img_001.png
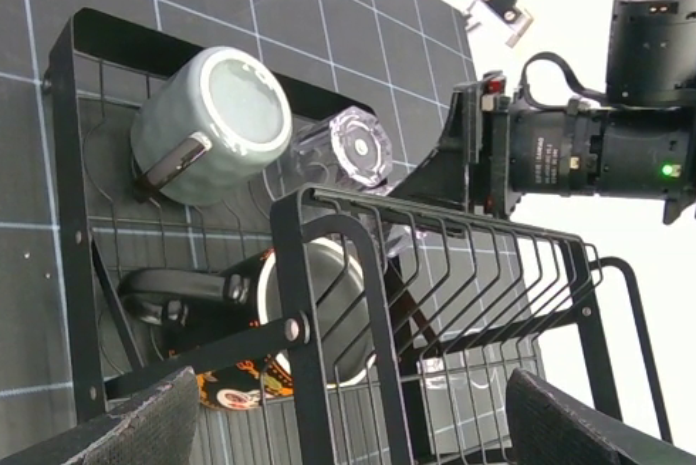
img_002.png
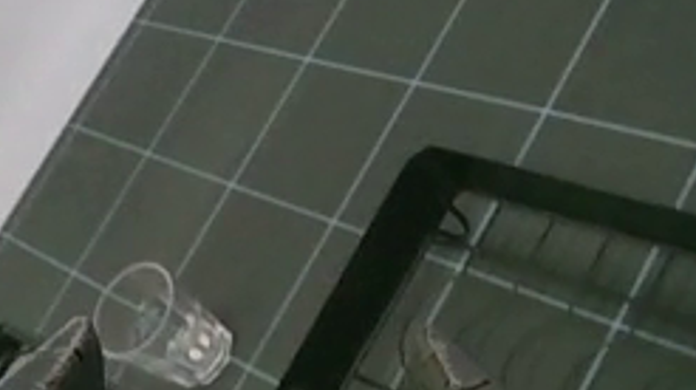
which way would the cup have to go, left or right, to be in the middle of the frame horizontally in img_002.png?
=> Right.
